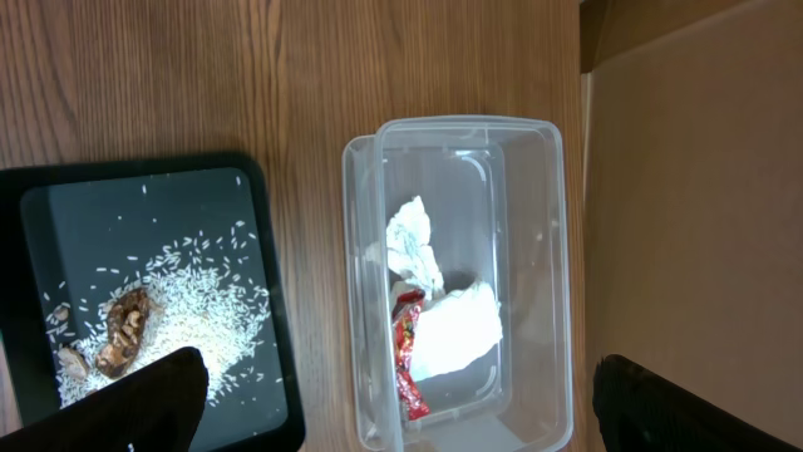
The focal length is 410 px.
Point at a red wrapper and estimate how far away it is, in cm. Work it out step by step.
Position in the image: (410, 300)
Opposite edges: (408, 293), (413, 420)
Apparent size = sqrt((413 - 408)^2 + (420 - 293)^2) = 127 px
Physical size ≈ 12.7 cm
Depth = focal length * physical size / apparent size = 410 * 12.7 / 127 = 41.0 cm
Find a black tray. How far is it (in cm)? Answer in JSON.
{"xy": [65, 220], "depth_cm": 31.5}
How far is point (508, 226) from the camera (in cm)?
46.7
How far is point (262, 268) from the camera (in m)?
0.376
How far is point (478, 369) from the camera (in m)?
0.478
